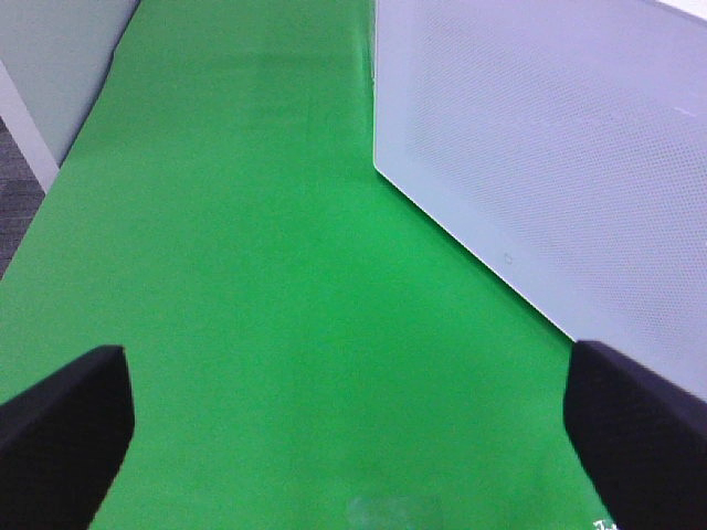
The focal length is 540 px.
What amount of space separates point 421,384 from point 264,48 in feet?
1.706

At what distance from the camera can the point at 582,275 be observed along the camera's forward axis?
36.4cm

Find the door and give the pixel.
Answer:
(551, 155)

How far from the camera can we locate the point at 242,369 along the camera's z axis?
397 mm

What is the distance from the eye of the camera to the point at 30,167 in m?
0.593

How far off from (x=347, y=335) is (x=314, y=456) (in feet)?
0.306

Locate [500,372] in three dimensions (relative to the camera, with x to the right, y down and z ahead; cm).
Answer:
(10.6, 9.3, 38.6)

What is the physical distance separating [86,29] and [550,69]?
0.581 m

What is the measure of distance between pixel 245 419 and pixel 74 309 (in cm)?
18.0

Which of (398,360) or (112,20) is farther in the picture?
(112,20)

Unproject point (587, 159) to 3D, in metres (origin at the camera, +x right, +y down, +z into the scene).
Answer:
(0.138, -0.048, 0.321)

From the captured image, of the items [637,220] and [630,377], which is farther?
[637,220]

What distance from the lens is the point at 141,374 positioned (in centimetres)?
39.8

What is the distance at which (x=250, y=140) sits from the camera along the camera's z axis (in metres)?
0.587

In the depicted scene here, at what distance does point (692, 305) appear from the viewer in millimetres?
302

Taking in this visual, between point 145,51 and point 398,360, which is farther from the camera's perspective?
point 145,51

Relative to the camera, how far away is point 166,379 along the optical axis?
0.395m

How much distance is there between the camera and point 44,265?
479mm
